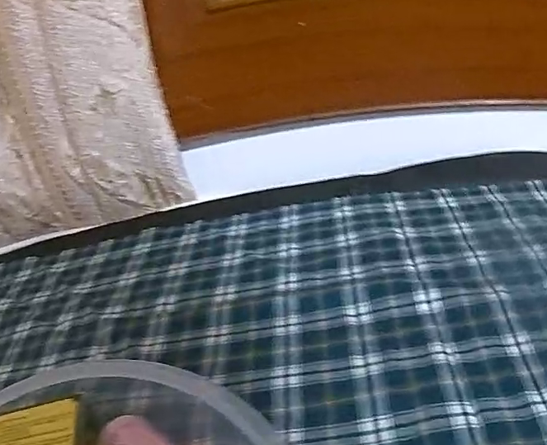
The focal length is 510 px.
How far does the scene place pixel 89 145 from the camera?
0.392m

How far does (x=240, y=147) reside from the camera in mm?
418

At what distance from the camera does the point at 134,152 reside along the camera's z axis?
40.1cm

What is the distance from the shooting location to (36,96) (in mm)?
362

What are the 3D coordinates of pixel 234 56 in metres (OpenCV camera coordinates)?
(-0.034, -0.128, 0.377)

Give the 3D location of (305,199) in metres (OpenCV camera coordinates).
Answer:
(0.024, -0.018, 0.394)

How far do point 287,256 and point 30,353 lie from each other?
0.180 meters

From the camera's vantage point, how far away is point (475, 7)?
1.139ft

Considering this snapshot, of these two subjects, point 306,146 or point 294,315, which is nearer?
point 294,315

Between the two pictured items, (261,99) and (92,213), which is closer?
(261,99)

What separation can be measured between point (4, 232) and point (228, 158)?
216 millimetres

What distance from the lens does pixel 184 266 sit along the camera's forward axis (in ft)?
1.124

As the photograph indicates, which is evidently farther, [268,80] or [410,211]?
[268,80]

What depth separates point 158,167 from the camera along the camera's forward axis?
1.359 feet

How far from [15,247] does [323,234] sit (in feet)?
0.958

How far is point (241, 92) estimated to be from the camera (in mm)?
391

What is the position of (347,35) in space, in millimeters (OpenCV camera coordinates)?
(48, -144, 366)

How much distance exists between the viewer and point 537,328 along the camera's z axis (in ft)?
0.738

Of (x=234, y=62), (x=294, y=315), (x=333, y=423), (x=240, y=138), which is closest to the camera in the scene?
(x=333, y=423)

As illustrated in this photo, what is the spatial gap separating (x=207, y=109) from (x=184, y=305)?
169 millimetres

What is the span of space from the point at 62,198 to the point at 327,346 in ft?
0.938

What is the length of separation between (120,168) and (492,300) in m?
0.303

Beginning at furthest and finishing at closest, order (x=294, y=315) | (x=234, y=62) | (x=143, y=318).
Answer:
(x=234, y=62) → (x=143, y=318) → (x=294, y=315)
